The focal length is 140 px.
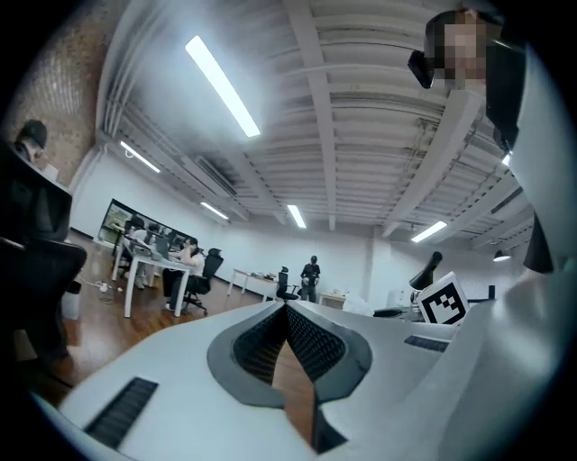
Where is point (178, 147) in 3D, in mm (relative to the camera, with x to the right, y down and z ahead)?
(-2146, -1647, 2015)

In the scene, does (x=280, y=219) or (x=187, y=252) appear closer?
(x=187, y=252)

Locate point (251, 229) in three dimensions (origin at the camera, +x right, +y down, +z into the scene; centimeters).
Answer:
(-137.4, -5.5, 524.0)

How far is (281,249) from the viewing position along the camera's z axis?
4.590 m

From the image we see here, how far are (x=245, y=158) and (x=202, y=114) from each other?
43.88 inches

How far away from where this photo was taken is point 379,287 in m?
3.146

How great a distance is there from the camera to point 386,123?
121.3 centimetres

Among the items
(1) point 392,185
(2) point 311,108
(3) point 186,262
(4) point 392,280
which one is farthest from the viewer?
(4) point 392,280

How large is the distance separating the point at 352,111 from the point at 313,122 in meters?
0.517

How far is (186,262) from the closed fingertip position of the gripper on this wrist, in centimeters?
202.8

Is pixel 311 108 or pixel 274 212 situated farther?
pixel 274 212

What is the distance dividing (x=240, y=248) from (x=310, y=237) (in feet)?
8.859

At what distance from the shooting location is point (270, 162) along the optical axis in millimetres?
2463

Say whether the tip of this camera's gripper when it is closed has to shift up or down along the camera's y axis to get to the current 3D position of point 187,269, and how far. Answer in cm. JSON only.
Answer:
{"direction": "down", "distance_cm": 45.6}

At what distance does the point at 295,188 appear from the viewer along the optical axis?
310.3 centimetres

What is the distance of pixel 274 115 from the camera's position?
1537 millimetres

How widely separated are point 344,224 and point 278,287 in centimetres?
282.2

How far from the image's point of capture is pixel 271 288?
13.948ft

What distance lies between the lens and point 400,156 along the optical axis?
153.8 cm

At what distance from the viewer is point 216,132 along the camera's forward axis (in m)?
1.711

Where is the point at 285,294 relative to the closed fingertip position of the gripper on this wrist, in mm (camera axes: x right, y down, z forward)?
(-58, 1702, 3406)

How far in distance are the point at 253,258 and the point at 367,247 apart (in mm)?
3797

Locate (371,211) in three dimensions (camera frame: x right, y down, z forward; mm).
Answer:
(2129, -490, 3106)

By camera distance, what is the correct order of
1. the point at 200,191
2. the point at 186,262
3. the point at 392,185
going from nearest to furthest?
1. the point at 186,262
2. the point at 392,185
3. the point at 200,191

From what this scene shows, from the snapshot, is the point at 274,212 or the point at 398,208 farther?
the point at 274,212

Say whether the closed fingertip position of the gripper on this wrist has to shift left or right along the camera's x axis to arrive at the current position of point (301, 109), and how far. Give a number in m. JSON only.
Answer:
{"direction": "right", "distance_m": 0.173}

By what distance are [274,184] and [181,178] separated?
326.5 cm
